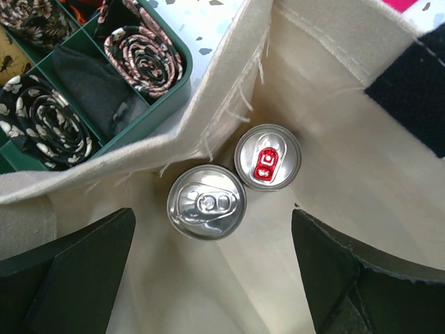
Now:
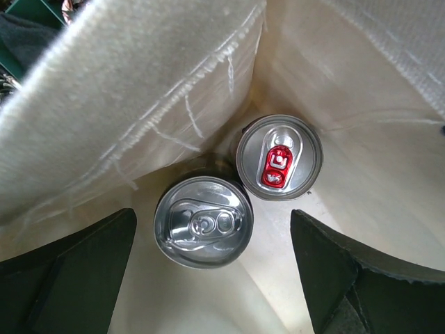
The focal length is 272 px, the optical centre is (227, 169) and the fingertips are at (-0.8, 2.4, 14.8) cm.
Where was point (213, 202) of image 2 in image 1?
[216, 186]
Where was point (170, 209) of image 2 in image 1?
[181, 190]
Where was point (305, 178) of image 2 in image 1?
[288, 175]
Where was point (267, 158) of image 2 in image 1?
[258, 157]
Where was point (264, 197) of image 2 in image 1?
[255, 189]
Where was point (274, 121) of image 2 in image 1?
[265, 129]
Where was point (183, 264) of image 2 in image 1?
[188, 236]
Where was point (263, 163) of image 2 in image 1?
[256, 161]
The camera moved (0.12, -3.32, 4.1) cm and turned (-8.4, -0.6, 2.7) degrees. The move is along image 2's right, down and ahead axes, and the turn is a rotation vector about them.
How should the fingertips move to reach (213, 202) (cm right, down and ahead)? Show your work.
Same point in image 1: (216, 186)
Lens distortion: small
Corrected for the turn = (216, 186) rotated by (8.4, 0.6, -2.7) degrees = (219, 146)
Shift in y = 146 - 202 = -56 px
Pixels from centre = 146 - 169 = -23 px
Depth = (focal length * move down - pixels from centre * move ahead) / shift = (272 * (-3.32) - (-23) * 4.1) / (-56) = (-903.04 - (-94.3)) / (-56) = -808.74 / (-56) = 14.4 cm
Right of the camera = (x - centre x) * depth / focal length = (213 - 227) * 14.4 / 272 = -0.7 cm
Down from the camera = (y - centre y) * depth / focal length = (202 - 169) * 14.4 / 272 = 1.7 cm
Offset = (right, down, depth) - fingertips = (-0.7, 1.7, 14.4) - (-0.8, 2.4, 14.8) = (0.1, -0.7, -0.4) cm
Between the fingers? yes
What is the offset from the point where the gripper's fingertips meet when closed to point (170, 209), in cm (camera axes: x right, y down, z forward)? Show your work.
Same point in image 1: (181, 190)
Lens distortion: small
Corrected for the turn = (181, 190) rotated by (8.4, 0.6, -2.7) degrees = (184, 152)
Shift in y = 152 - 209 = -57 px
Pixels from centre = 152 - 169 = -17 px
Depth = (focal length * move down - pixels from centre * move ahead) / shift = (272 * (-3.32) - (-17) * 4.1) / (-57) = (-903.04 - (-69.7)) / (-57) = -833.34 / (-57) = 14.6 cm
Right of the camera = (x - centre x) * depth / focal length = (170 - 227) * 14.6 / 272 = -3.1 cm
Down from the camera = (y - centre y) * depth / focal length = (209 - 169) * 14.6 / 272 = 2.1 cm
Offset = (right, down, depth) - fingertips = (-3.1, 2.1, 14.6) - (-0.8, 2.4, 14.8) = (-2.3, -0.3, -0.2) cm
Between the fingers? maybe
